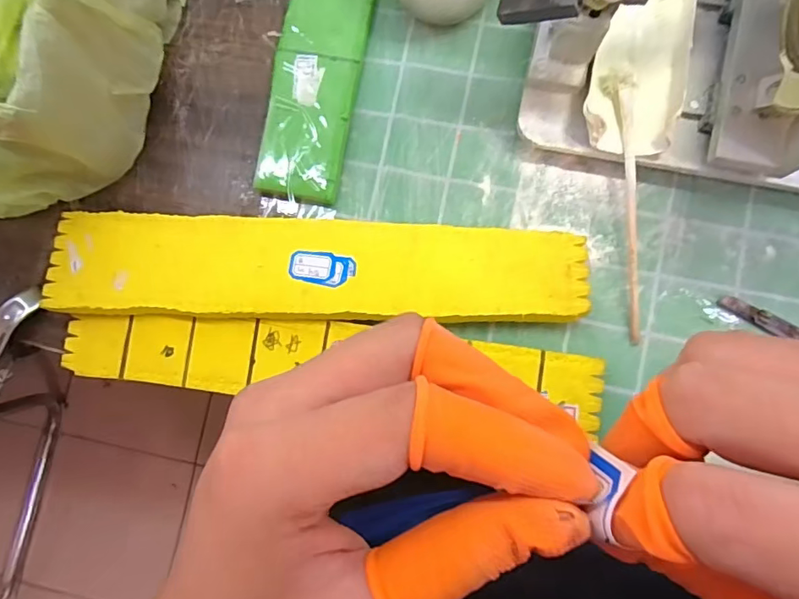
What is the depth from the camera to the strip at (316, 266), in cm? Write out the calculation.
Edge pixels: (49, 263), (589, 276)
True size across the line of sight ≈ 35.3 cm
Size in the image = √((589 − 49)² + (276 − 263)²) = 540 px
Focal length ≈ 500 px
Depth = focal length × true size / size in the image = 500 × 35.3 / 540 = 32.7 cm
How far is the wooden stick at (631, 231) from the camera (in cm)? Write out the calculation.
Edge pixels: (621, 84), (637, 344)
True size across the line of sight ≈ 16.1 cm
Size in the image = √((637 − 621)² + (344 − 84)²) = 260 px
Depth = focal length × true size / size in the image = 500 × 16.1 / 260 = 31.0 cm
